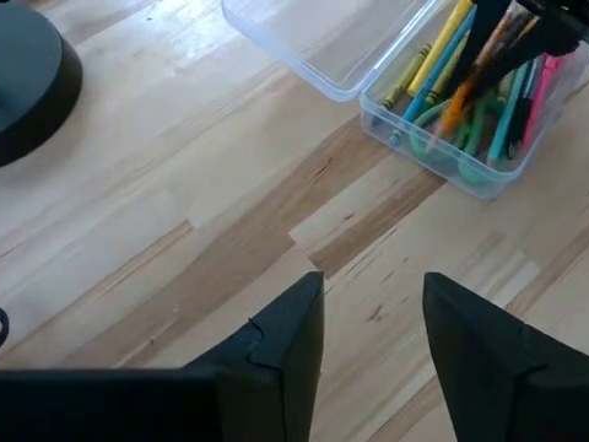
Quick check: the yellow-green crayon seen at (401,86) or the yellow stick seen at (450,30), which is closer to the claw? The yellow-green crayon
how far to strafe and how far to raise or lower to aim at the box seen at (349,42) Left: 0.6 cm, then up: 8.8 cm
How far forward along the gripper's pointing direction does the box seen at (349,42) sit relative to the gripper's fingertips? 29.5 cm
